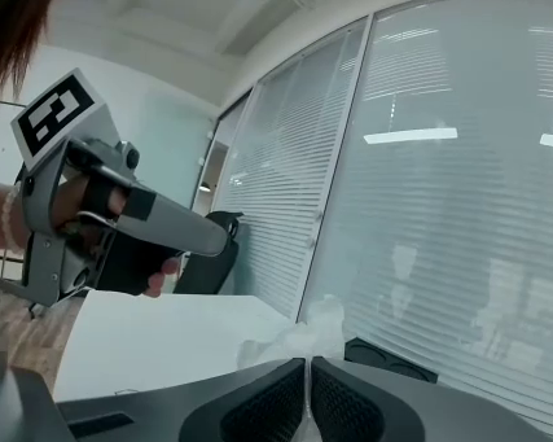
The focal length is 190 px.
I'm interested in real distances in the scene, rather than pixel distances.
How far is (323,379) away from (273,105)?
1.376m

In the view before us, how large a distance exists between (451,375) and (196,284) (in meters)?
1.026

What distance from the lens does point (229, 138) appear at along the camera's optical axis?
78.71 inches

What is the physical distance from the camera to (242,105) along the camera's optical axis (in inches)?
72.95

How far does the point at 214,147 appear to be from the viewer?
2213 millimetres

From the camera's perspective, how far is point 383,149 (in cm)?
52.0

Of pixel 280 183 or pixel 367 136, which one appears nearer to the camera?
pixel 367 136

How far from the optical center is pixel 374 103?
59.1 cm

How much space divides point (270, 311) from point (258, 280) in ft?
0.687

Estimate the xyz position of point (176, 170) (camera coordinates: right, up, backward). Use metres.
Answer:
(-1.065, 0.554, -2.079)

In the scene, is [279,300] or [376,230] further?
[279,300]

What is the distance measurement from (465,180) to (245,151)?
1212 millimetres

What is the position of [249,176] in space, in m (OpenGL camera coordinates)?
(-0.157, 0.252, -1.148)

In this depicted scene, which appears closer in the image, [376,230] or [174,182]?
[376,230]

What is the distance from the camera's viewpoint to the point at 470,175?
31.2 centimetres

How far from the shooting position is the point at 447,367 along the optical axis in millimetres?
235

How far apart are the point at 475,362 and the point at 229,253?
88.9 cm

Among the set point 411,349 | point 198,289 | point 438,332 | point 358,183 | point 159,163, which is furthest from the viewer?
point 159,163

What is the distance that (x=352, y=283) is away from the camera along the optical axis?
487 millimetres

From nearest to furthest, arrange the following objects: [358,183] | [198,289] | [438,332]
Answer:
[438,332], [358,183], [198,289]

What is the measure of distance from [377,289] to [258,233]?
0.606 m

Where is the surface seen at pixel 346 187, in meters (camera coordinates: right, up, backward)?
(0.215, 0.111, -0.595)

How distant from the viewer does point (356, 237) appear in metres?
0.518
